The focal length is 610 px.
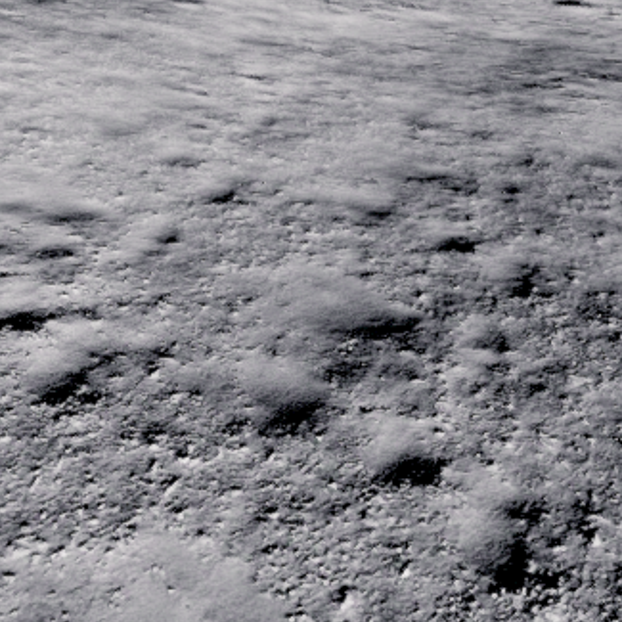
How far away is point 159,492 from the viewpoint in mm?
4842

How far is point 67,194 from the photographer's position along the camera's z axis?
7.78 m

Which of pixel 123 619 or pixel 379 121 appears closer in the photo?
pixel 123 619

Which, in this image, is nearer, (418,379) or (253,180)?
(418,379)

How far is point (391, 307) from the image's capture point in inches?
295

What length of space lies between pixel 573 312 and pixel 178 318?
4875mm

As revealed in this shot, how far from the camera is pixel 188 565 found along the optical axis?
14.5 ft

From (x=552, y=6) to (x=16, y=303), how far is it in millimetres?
20229

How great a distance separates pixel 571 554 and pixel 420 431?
1.55 metres

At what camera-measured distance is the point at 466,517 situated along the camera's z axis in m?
5.39

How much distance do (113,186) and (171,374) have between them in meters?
3.54

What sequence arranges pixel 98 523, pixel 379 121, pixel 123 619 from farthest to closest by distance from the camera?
pixel 379 121, pixel 98 523, pixel 123 619

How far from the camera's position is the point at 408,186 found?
32.8 feet

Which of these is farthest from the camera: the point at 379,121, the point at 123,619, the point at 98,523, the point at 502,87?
the point at 502,87

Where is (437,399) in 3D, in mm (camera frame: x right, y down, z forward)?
(1225, 909, 6437)

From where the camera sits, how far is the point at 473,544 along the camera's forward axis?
5195 millimetres

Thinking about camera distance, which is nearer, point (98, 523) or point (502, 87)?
point (98, 523)

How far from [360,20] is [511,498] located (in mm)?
14118

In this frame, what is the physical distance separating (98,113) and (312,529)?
762cm

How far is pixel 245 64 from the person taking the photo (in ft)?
41.4

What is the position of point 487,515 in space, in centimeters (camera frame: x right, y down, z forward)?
(146, 176, 545)

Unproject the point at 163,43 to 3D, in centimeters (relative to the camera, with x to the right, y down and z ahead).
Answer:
(-306, -543, 1243)

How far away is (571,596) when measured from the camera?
505cm
